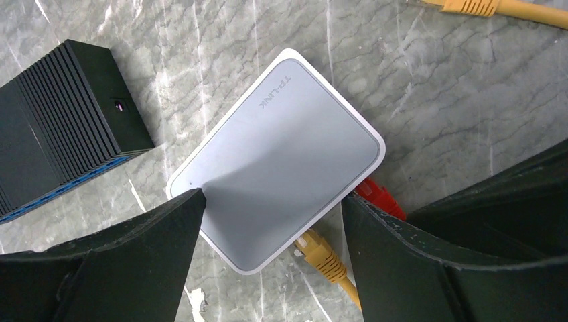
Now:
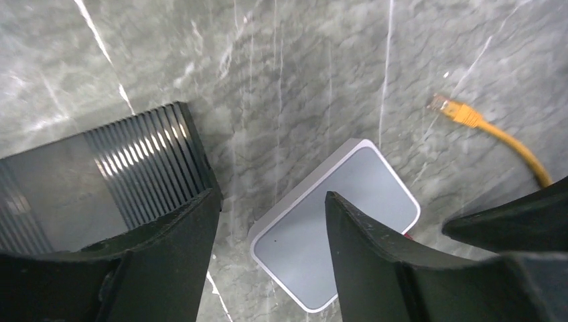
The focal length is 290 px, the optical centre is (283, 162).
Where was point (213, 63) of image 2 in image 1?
[127, 2]
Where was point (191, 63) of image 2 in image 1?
[109, 6]
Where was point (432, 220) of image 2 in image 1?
[433, 171]
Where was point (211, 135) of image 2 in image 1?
[136, 79]
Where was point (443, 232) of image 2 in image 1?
[453, 189]
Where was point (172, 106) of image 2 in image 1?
[65, 45]
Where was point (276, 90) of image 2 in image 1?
[191, 18]
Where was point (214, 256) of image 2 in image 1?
[155, 208]
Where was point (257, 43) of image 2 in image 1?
out of view
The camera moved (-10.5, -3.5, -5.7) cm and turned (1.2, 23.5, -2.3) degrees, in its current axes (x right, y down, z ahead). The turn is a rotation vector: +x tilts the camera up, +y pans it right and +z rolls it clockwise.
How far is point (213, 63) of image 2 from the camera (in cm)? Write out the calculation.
Same point in image 1: (127, 2)
Lens distortion: small
Without the rotation = (127, 2) rotated by (-1.2, -23.5, 2.3) degrees = (-69, -65)
Parallax in x = -69 - 213 = -282 px
Pixels from centre = -69 - 283 = -352 px
Depth = (focal length · move right - pixels from centre · move ahead) / parallax = (290 · (-10.5) - (-352) · (-5.7)) / (-282) = (-3045 - 2006.4) / (-282) = -5051.4 / (-282) = 17.9 cm
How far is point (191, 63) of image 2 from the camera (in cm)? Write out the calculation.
Same point in image 1: (109, 6)
Lens distortion: small
Without the rotation = (109, 6) rotated by (-1.2, -23.5, 2.3) degrees = (-106, -69)
Parallax in x = -106 - 191 = -297 px
Pixels from centre = -106 - 283 = -389 px
Depth = (focal length · move right - pixels from centre · move ahead) / parallax = (290 · (-10.5) - (-389) · (-5.7)) / (-297) = (-3045 - 2217.3) / (-297) = -5262.3 / (-297) = 17.7 cm
